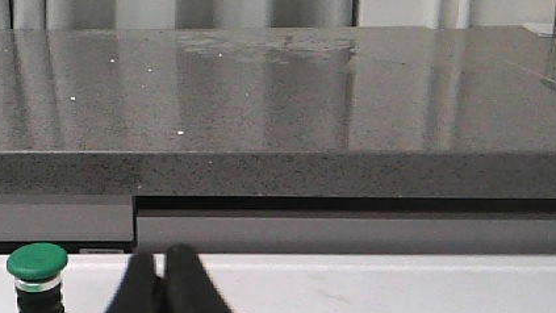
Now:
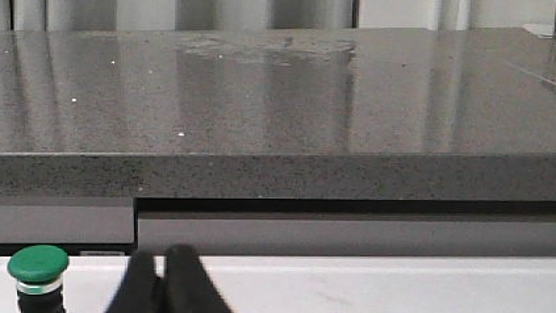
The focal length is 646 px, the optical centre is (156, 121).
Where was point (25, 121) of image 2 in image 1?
[24, 119]
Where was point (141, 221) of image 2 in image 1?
[140, 219]
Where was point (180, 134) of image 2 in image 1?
[180, 132]
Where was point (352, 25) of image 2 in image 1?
[352, 24]
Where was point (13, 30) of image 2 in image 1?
[13, 29]
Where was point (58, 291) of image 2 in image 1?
[57, 289]
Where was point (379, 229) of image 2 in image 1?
[378, 227]
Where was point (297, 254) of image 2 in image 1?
[297, 252]
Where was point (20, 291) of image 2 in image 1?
[19, 289]
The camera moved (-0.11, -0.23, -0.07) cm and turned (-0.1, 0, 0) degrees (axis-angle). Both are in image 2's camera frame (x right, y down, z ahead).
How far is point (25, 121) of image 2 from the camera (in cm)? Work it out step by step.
Same point in image 1: (24, 119)
Lens distortion: small
With the camera's turn undone = (24, 119) rotated by (0.1, 0, 0) degrees = (24, 118)
Shift in y = 118 - 121 = -3 px, too small to triangulate
Estimated depth ≈ 61.4 cm
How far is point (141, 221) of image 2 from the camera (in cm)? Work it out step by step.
Same point in image 1: (140, 219)
Lens distortion: small
With the camera's turn undone = (140, 219) rotated by (0.1, 0, 0) degrees = (140, 218)
Shift in y = 218 - 221 = -3 px, too small to triangulate
Estimated depth ≈ 56.0 cm
